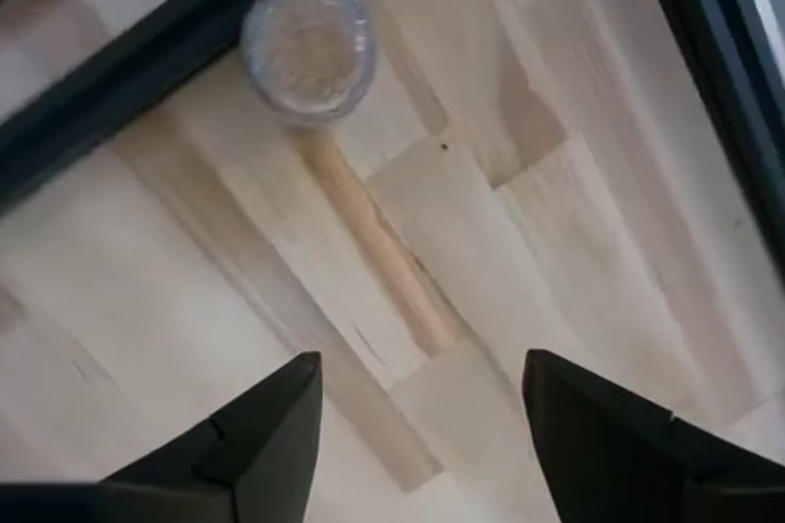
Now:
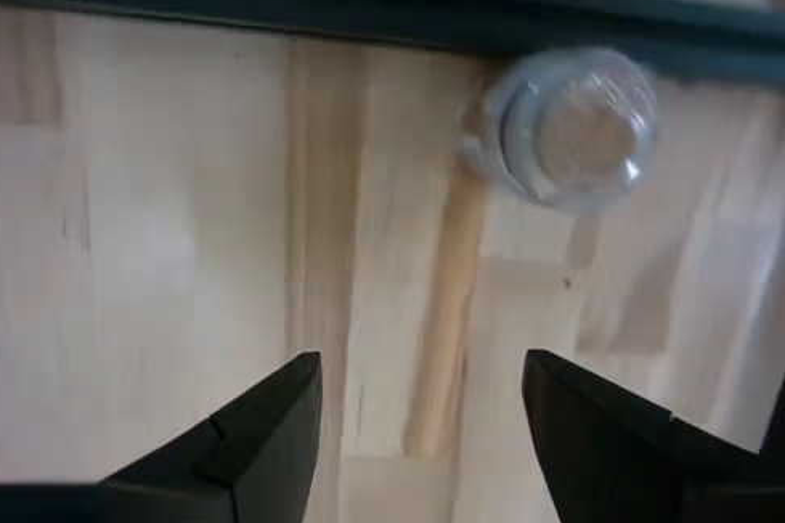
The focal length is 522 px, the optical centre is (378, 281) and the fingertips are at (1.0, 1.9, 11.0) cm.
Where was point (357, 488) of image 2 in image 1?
[414, 404]
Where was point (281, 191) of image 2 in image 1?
[187, 240]
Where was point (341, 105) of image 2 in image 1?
[178, 155]
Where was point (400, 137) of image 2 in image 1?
[236, 142]
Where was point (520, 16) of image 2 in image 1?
[227, 2]
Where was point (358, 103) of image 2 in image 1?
[189, 143]
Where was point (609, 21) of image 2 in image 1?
out of view
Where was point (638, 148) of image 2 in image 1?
[348, 33]
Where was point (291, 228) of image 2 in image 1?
[211, 256]
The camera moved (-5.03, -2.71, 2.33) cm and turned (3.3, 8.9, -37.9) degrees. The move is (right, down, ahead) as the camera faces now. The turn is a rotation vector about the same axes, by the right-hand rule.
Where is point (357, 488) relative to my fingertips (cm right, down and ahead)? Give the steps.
Same point in image 1: (414, 404)
Lens distortion: small
Without the rotation = (414, 404) rotated by (-3.3, -8.9, 37.9) degrees = (243, 406)
Parallax in x = 243 - 357 = -114 px
Pixels from centre = 243 - 378 = -135 px
Depth = (focal length × move right - pixels from centre × move ahead) / parallax = (522 × (-5.03) - (-135) × 2.33) / (-114) = (-2625.66 - (-314.55)) / (-114) = -2311.11 / (-114) = 20.3 cm
Right of the camera = (x - centre x) × depth / focal length = (357 - 378) × 20.3 / 522 = -0.8 cm
Down from the camera = (y - centre y) × depth / focal length = (488 - 281) × 20.3 / 522 = 8.1 cm
Offset = (right, down, depth) - fingertips = (-0.8, 8.1, 20.3) - (1.0, 1.9, 11.0) = (-1.8, 6.2, 9.3) cm
Between the fingers? no
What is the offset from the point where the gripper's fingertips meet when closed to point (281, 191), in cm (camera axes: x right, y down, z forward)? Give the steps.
Same point in image 1: (187, 240)
Lens distortion: small
Without the rotation = (187, 240) rotated by (-3.3, -8.9, 37.9) degrees = (159, 125)
Parallax in x = 159 - 281 = -122 px
Pixels from centre = 159 - 378 = -219 px
Depth = (focal length × move right - pixels from centre × move ahead) / parallax = (522 × (-5.03) - (-219) × 2.33) / (-122) = (-2625.66 - (-510.27)) / (-122) = -2115.39 / (-122) = 17.3 cm
Right of the camera = (x - centre x) × depth / focal length = (281 - 378) × 17.3 / 522 = -3.2 cm
Down from the camera = (y - centre y) × depth / focal length = (191 - 281) × 17.3 / 522 = -3.0 cm
Offset = (right, down, depth) - fingertips = (-3.2, -3.0, 17.3) - (1.0, 1.9, 11.0) = (-4.2, -4.9, 6.3) cm
Between the fingers? no
